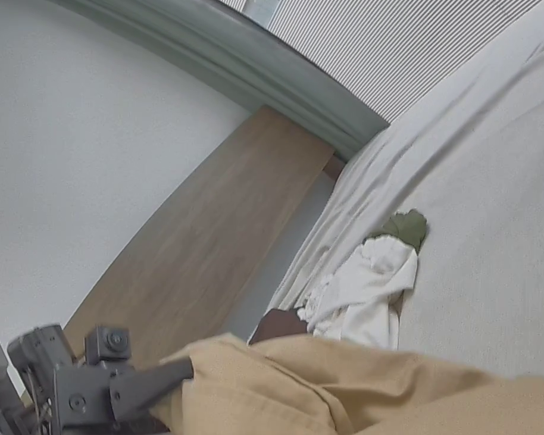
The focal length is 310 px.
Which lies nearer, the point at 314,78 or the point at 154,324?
the point at 154,324

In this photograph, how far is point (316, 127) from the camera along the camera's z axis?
54.32 inches

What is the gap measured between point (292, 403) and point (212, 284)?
852mm

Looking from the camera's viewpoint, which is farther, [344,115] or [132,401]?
[344,115]

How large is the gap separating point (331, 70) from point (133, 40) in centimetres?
98.7

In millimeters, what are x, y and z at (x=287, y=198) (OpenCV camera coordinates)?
(58, -74, 1211)

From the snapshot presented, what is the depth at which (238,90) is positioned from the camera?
1.441 m

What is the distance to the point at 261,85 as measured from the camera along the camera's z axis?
1.335m

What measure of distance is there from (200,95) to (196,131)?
0.767 ft

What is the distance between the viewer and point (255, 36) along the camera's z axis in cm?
122.9

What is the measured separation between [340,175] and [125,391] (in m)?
1.272

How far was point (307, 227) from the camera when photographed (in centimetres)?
125.9

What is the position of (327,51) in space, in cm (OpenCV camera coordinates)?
(21.6, -70.5, 125.8)

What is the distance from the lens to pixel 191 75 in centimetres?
149.6

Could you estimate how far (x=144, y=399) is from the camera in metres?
0.153

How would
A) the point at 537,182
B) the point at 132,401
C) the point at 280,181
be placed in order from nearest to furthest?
the point at 132,401, the point at 537,182, the point at 280,181

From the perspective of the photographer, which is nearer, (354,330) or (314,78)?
(354,330)

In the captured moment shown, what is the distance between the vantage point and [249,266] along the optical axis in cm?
102.3

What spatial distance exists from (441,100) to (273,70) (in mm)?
707

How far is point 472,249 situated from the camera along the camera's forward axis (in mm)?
296

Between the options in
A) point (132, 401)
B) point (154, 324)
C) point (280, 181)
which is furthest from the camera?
point (280, 181)

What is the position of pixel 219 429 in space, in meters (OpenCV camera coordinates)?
(-0.026, 0.092, 0.116)

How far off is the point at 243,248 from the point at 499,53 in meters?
0.934
